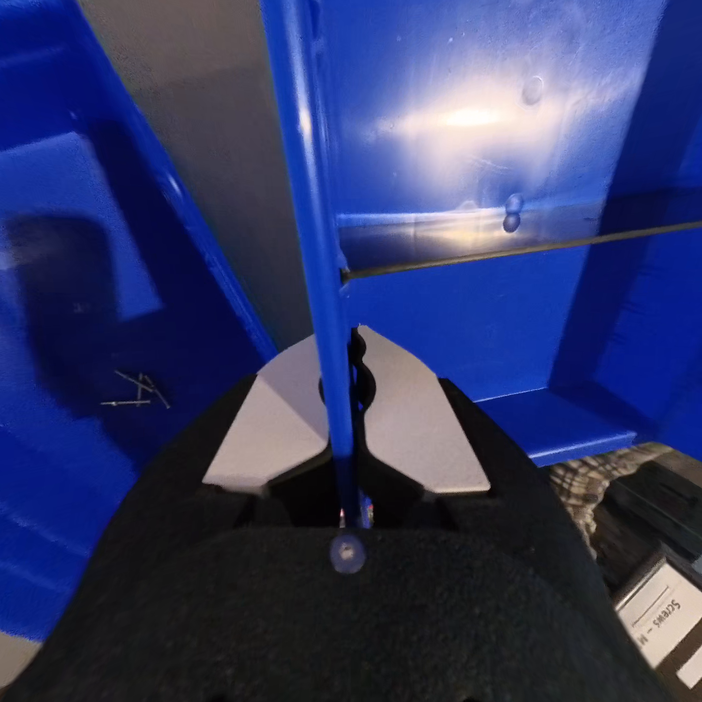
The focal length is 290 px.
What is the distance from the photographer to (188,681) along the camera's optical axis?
0.037 m

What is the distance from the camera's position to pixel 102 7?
0.161 metres

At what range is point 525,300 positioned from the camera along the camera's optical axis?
0.180m

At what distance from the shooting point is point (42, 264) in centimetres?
19.1

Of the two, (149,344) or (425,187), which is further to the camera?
(149,344)

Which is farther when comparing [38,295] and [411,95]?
[38,295]

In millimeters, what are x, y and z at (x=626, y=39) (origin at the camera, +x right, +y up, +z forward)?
(116, 132, 125)

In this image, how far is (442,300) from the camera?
171 millimetres

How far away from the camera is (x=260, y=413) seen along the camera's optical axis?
0.264ft

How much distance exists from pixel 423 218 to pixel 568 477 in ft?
1.779

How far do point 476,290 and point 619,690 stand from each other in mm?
161

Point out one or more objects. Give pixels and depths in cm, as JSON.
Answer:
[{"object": "blue plastic bin", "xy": [475, 132], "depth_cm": 13.3}, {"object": "white labelled card", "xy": [654, 623], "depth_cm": 52.7}]

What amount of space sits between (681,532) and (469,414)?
2.626m

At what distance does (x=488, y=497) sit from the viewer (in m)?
0.063

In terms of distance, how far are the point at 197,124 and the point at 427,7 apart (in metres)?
0.157

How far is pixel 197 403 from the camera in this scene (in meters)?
0.271

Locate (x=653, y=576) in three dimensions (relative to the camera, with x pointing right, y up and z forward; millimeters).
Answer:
(568, -424, 553)

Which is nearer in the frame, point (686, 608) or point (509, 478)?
point (509, 478)
